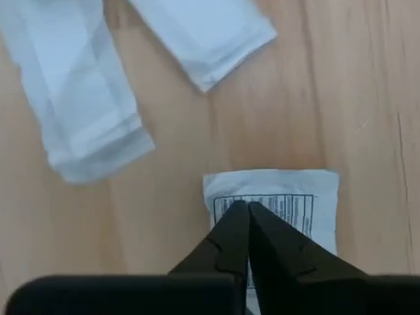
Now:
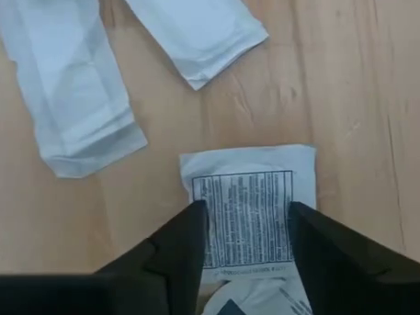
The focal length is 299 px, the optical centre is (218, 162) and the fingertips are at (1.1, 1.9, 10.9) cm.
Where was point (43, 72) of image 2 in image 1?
[48, 77]
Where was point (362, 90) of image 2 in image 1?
[370, 90]
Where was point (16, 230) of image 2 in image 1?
[28, 231]
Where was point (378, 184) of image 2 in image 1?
[385, 181]
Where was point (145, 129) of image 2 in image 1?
[153, 134]
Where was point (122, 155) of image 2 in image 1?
[130, 159]
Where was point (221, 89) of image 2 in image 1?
[229, 90]
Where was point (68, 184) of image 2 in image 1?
[76, 187]
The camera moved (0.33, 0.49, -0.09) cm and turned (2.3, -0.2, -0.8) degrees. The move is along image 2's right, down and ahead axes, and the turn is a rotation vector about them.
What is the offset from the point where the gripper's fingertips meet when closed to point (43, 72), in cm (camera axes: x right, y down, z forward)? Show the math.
In image 1: (48, 77)
Lens distortion: small
With the camera's turn undone = (48, 77) rotated by (-2.3, 0.2, 0.8) degrees = (52, 88)
Disparity in y = 88 - 72 = 16 px
Pixels from centre = 88 - 162 = -74 px
Depth = (focal length * move down - pixels from centre * move ahead) / disparity = (299 * 0.49 - (-74) * (-0.09)) / 16 = (146.51 - 6.66) / 16 = 139.85 / 16 = 8.7 cm
Right of the camera = (x - centre x) * depth / focal length = (43 - 218) * 8.7 / 299 = -5.1 cm
Down from the camera = (y - centre y) * depth / focal length = (72 - 162) * 8.7 / 299 = -2.6 cm
From the fingertips = (right, down, depth) - fingertips = (-5.1, -2.6, 8.7) - (1.1, 1.9, 10.9) = (-6.2, -4.5, -2.2) cm
Would the fingertips close on that exact spot? no
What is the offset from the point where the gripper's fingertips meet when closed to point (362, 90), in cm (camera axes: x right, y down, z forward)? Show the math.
In image 1: (370, 90)
Lens distortion: small
With the camera's turn undone = (370, 90) rotated by (-2.3, 0.2, 0.8) degrees = (371, 105)
Disparity in y = 105 - 90 = 15 px
Pixels from centre = 105 - 162 = -57 px
Depth = (focal length * move down - pixels from centre * move ahead) / disparity = (299 * 0.49 - (-57) * (-0.09)) / 15 = (146.51 - 5.13) / 15 = 141.38 / 15 = 9.4 cm
Right of the camera = (x - centre x) * depth / focal length = (362 - 218) * 9.4 / 299 = 4.5 cm
Down from the camera = (y - centre y) * depth / focal length = (90 - 162) * 9.4 / 299 = -2.3 cm
From the fingertips = (right, down, depth) - fingertips = (4.5, -2.3, 9.4) - (1.1, 1.9, 10.9) = (3.4, -4.2, -1.5) cm
Would the fingertips close on that exact spot? no
